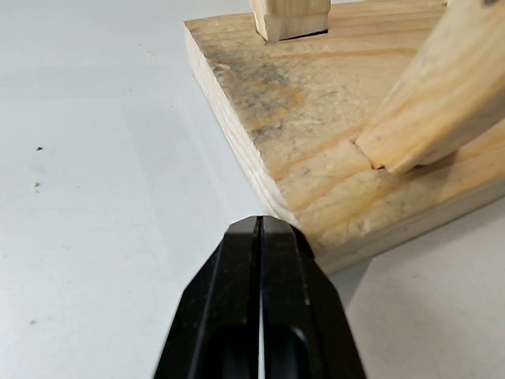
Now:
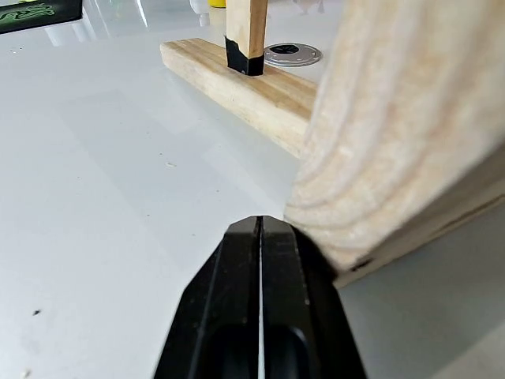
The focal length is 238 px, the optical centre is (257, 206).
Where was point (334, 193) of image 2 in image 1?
moved
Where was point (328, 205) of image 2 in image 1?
moved
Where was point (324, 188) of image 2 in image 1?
moved
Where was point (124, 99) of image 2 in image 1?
out of view
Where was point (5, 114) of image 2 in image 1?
out of view
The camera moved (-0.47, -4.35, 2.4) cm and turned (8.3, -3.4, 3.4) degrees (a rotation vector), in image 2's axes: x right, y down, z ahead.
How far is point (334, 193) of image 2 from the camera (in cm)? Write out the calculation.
In image 1: it moved, so can't triangulate
Estimated depth ≈ 6.8 cm
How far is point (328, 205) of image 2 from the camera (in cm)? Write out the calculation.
In image 1: it moved, so can't triangulate
Estimated depth ≈ 7.0 cm
